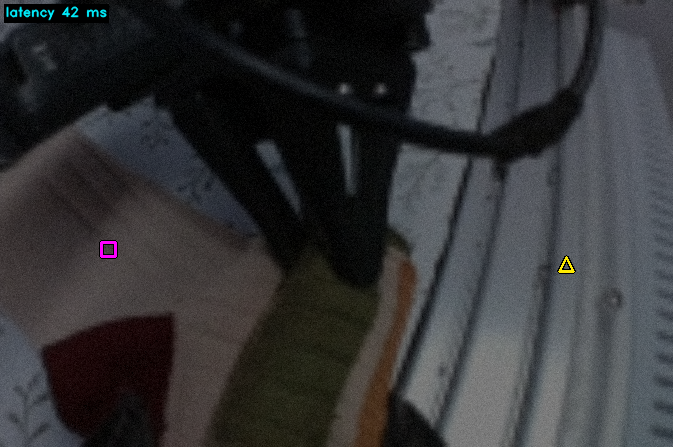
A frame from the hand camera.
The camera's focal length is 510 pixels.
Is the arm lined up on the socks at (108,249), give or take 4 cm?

No.

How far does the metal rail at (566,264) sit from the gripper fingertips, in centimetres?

16.4 cm.

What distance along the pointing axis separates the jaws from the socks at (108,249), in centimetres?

10.0 cm.

